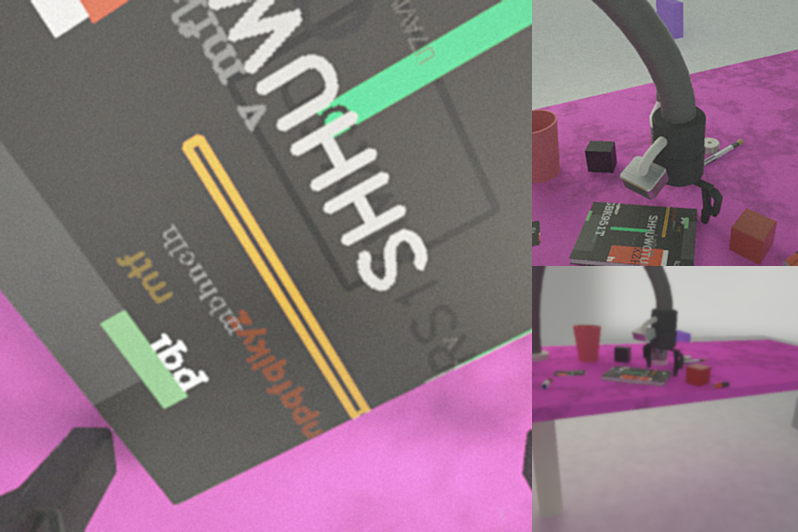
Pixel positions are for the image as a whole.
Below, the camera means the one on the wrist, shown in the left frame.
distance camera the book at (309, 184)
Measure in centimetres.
About 9.9 centimetres.
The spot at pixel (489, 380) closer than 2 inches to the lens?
No.
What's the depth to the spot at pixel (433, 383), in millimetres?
About 124 millimetres.
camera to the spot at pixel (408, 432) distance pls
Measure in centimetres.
About 12.8 centimetres.
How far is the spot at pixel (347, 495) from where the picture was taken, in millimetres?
About 135 millimetres.
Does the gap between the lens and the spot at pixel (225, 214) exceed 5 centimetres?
Yes.
